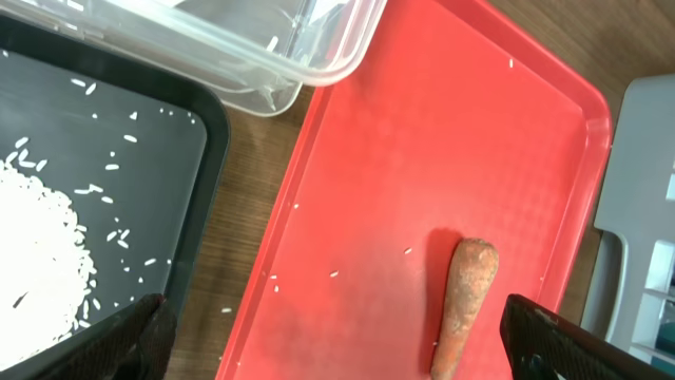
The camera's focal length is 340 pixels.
Please compute the straight-line distance between the spot at pixel (504, 138) and the spot at pixel (560, 210). In millimeters, please. Format: JSON
=> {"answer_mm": 107}
Compute the depth of the spot at pixel (504, 138) in camera coordinates. In millimeters, please. Format: JSON
=> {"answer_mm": 299}
Please report the distance between the lens and the spot at pixel (330, 360). In millimeters, please. Format: JSON
=> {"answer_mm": 253}
I'd like the distance from the camera to the spot at pixel (560, 210). In millimeters, please. Format: JSON
=> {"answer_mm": 338}
Let me know the depth of the spot at pixel (72, 183). In millimeters, please. Format: JSON
=> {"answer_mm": 182}
Camera distance of the spot at pixel (170, 59) in millimeters? Format: JSON
=> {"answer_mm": 189}
Quick one: depth of the spot at pixel (493, 356) in millimeters? Format: JSON
=> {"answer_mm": 320}
I want to know how far the spot at pixel (147, 35) is from the camera. In millimeters, please. Format: JSON
=> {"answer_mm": 167}
